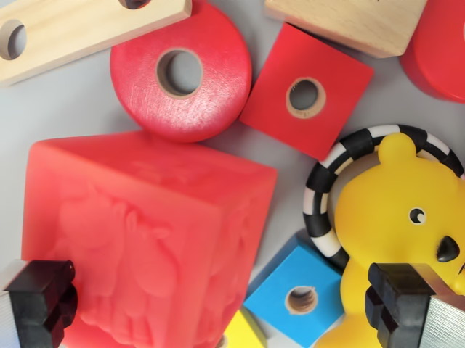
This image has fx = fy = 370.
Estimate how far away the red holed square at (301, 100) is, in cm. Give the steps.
True size ≈ 3.5 cm
Edge pixels: (282, 140), (329, 46)
Size in the image = √((329 - 282)² + (140 - 46)²) = 105 px
Depth = focal length · true size / size in the image = 370 · 3.5 / 105 = 12.3 cm
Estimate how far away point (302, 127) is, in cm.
13.1
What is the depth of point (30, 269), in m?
0.09
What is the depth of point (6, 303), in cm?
8.6
